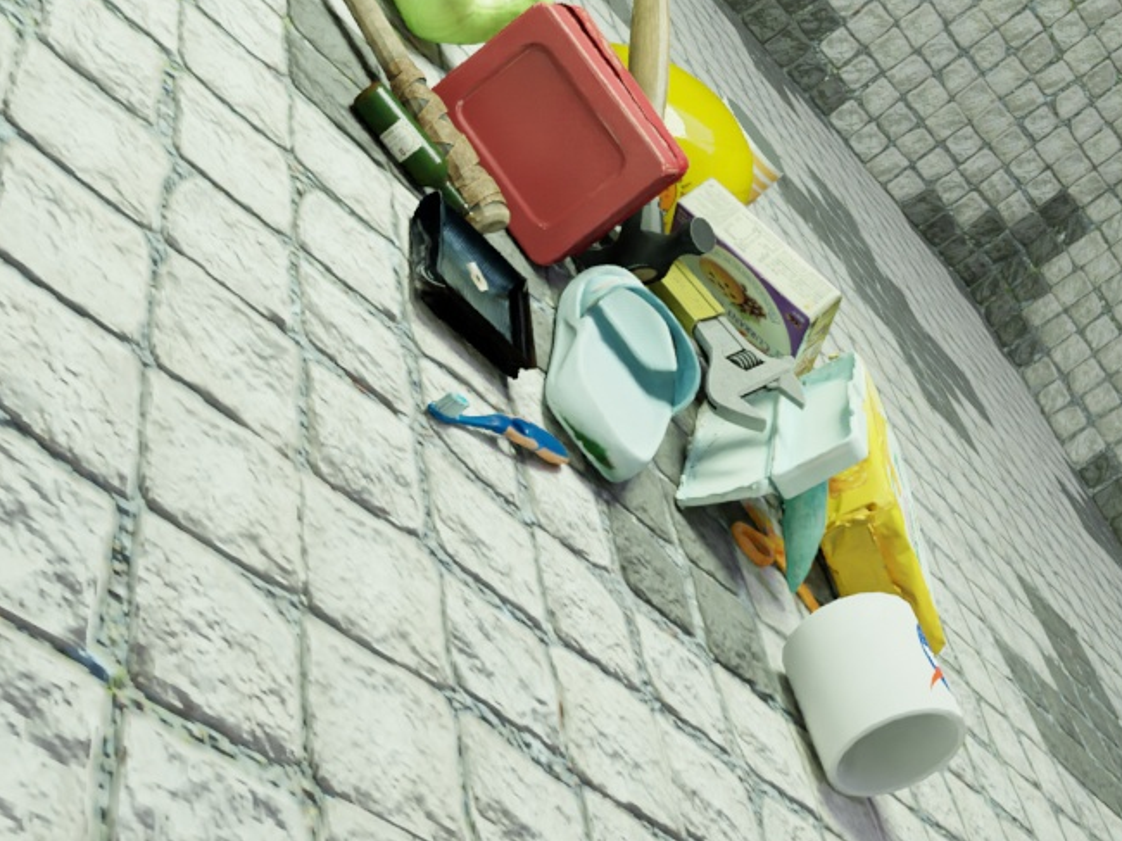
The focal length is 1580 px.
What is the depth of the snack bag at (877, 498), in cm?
125.9
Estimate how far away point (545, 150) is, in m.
1.090
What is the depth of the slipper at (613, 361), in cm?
104.5
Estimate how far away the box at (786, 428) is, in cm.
113.3
